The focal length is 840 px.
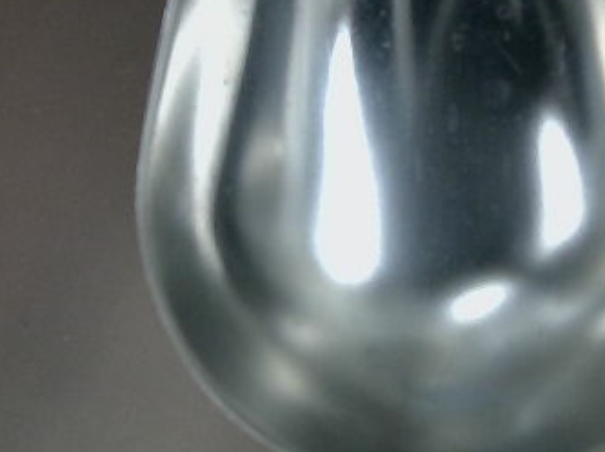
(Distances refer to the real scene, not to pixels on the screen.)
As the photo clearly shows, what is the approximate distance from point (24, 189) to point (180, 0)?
0.222 metres

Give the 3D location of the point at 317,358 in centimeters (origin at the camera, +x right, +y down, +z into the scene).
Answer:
(0.2, 1.9, 12.2)

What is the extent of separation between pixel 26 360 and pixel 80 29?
152 millimetres

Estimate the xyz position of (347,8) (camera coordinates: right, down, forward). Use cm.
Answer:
(0.7, -3.2, 12.3)

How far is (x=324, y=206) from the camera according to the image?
0.123 meters

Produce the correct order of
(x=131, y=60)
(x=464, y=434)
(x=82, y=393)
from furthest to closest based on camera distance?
(x=82, y=393) > (x=131, y=60) > (x=464, y=434)

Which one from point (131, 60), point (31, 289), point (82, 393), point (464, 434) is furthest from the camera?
point (82, 393)

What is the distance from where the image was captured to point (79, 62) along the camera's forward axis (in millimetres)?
315

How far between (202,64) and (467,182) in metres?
0.045

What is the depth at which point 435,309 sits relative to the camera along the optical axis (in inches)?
4.70

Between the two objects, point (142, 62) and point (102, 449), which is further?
point (102, 449)

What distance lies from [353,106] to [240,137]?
0.018 m

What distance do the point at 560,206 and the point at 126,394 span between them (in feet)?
0.979

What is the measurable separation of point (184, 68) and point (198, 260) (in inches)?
1.21

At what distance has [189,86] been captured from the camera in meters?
0.133

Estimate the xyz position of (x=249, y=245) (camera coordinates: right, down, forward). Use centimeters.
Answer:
(-0.8, 0.3, 12.6)

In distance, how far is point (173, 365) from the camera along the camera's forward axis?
1.236 feet

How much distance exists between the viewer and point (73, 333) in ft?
1.216

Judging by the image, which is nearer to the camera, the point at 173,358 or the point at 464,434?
the point at 464,434

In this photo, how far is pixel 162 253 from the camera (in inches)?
5.24

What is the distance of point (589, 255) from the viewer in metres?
0.123

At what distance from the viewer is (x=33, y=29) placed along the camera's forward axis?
1.018ft

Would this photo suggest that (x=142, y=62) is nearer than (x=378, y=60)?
No
